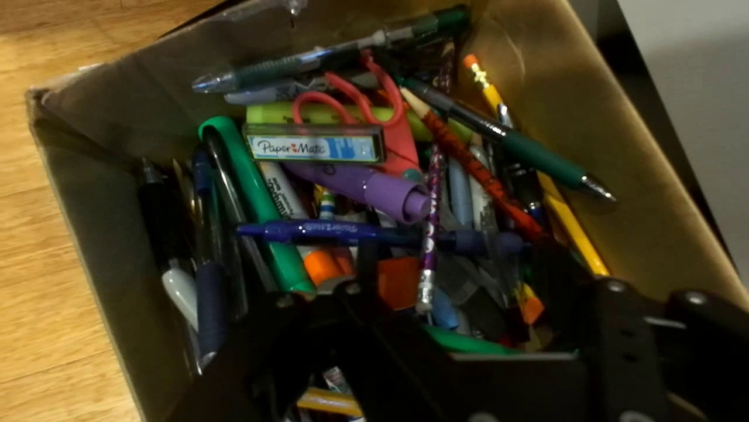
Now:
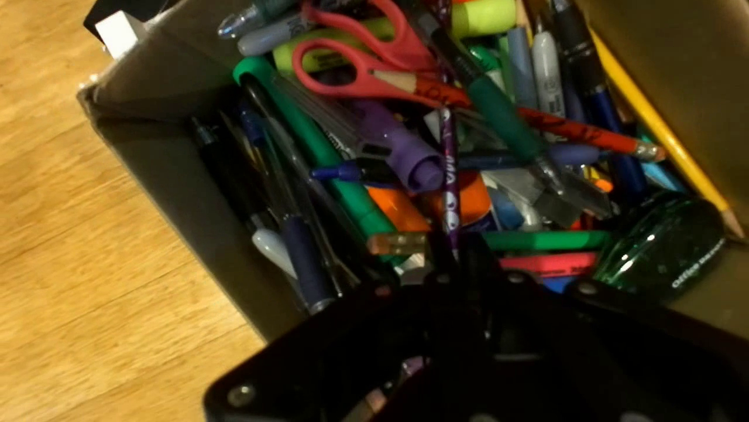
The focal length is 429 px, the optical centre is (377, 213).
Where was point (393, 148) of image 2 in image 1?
moved
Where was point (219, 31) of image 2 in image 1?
[193, 85]
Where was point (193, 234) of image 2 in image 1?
[96, 254]
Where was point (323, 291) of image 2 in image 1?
[222, 341]
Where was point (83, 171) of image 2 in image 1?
[27, 233]
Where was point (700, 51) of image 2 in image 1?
[624, 178]
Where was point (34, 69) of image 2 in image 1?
[19, 128]
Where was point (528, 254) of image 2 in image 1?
hidden
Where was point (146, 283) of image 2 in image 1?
[48, 368]
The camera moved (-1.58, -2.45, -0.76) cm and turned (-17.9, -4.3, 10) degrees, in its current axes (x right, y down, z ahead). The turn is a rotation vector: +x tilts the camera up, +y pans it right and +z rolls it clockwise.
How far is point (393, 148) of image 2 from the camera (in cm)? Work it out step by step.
In image 1: it moved, so can't triangulate
Depth ≈ 18.1 cm
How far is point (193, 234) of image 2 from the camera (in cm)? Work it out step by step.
In image 1: (96, 254)
Lens distortion: small
Without the rotation = (96, 254) rotated by (17.9, 4.3, -10) degrees = (139, 164)
Parallax in y = 164 - 234 = -70 px
Pixels from centre = 164 - 213 = -49 px
Depth = (focal length × move down - pixels from centre × move ahead) / parallax = (429 × (-2.45) - (-49) × (-0.76)) / (-70) = (-1051.05 - 37.24) / (-70) = -1088.29 / (-70) = 15.5 cm
